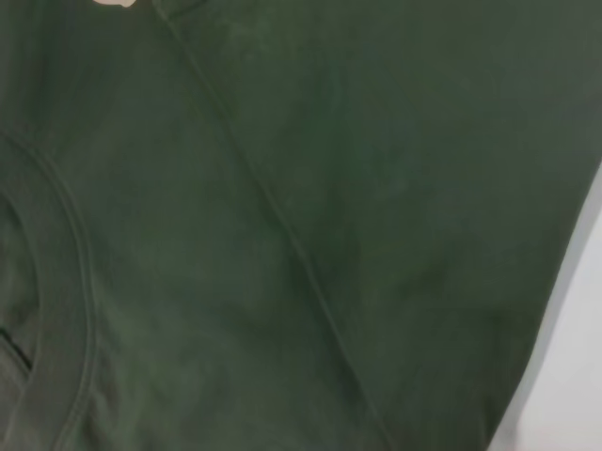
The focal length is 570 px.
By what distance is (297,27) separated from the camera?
0.227 meters

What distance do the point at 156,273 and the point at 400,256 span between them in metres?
0.098

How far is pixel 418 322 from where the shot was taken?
207 millimetres

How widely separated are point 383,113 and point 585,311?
100mm

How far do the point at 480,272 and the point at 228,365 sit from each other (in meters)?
0.101

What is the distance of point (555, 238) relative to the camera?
201 mm

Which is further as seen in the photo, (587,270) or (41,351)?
(41,351)

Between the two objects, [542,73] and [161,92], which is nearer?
[542,73]

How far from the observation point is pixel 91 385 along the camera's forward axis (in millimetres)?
233

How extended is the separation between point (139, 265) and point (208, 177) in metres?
0.046

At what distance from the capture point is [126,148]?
0.784 ft

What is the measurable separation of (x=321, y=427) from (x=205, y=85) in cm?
14.2

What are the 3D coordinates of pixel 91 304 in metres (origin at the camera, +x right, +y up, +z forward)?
(-0.088, -0.032, 0.236)

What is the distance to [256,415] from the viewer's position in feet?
0.713

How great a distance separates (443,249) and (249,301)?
0.250 ft

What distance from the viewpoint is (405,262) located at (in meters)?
0.210

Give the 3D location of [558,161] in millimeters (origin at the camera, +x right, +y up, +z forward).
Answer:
(88, 23, 202)

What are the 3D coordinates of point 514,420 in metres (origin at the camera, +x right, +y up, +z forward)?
(0.072, -0.067, 0.200)

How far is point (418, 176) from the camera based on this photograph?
0.212 m

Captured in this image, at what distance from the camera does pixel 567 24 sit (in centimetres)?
20.5

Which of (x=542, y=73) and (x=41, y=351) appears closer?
(x=542, y=73)
